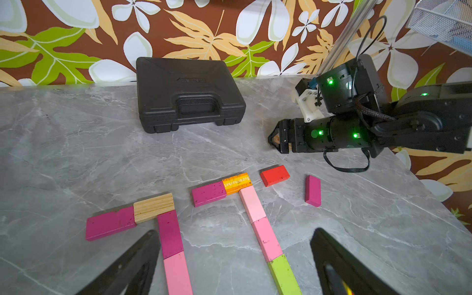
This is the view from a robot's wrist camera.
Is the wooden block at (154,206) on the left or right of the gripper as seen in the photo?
Left
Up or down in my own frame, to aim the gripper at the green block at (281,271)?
Down
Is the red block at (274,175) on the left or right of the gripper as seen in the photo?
Right
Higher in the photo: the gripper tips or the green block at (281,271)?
The gripper tips
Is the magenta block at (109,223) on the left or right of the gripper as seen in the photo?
Left
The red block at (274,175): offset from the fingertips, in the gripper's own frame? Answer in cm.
8.7 centimetres right / 13.0 centimetres down / 23.3 centimetres forward
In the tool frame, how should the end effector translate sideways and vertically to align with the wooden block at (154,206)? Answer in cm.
13.1 centimetres left / 11.8 centimetres down
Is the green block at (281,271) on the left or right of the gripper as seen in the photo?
Right
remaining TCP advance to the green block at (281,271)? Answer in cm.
8.8 centimetres
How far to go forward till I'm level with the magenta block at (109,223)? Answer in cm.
10.7 centimetres
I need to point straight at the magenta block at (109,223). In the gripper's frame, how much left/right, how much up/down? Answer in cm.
18.6 centimetres left / 11.9 centimetres down
